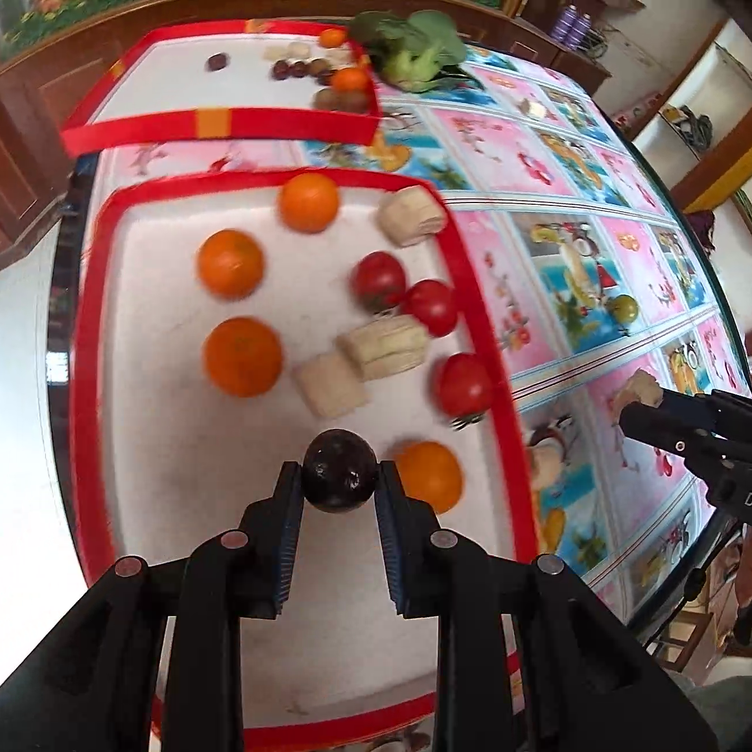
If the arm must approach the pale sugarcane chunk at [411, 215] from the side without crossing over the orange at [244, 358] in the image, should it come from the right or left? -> right
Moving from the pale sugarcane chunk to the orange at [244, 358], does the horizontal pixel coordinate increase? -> no
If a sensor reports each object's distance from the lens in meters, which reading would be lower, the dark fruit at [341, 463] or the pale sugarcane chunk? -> the dark fruit
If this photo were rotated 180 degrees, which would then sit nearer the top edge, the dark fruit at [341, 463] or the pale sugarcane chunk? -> the dark fruit
